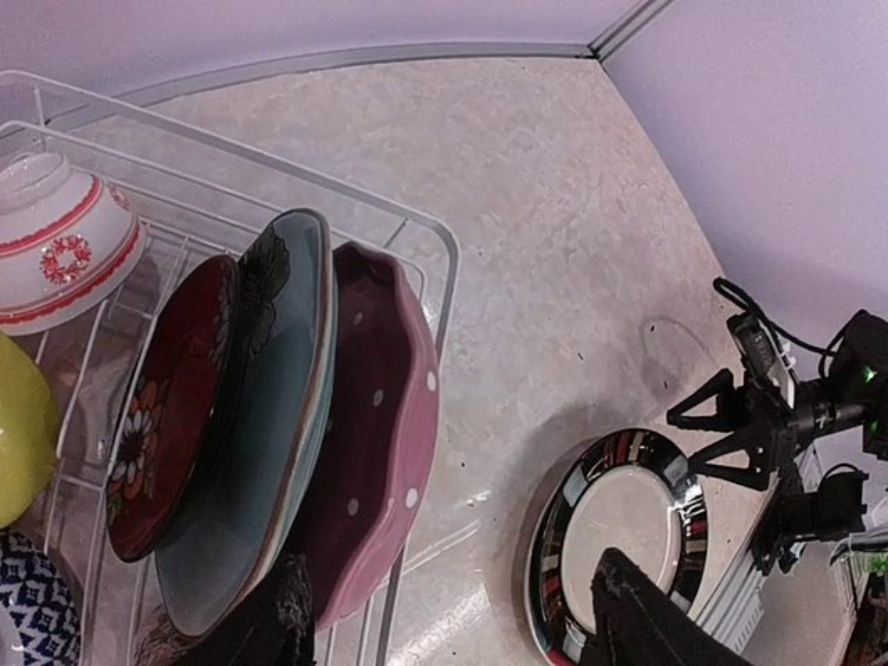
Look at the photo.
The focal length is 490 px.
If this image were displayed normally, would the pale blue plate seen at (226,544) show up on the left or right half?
Left
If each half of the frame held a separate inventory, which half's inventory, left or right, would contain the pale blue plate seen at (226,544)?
Left
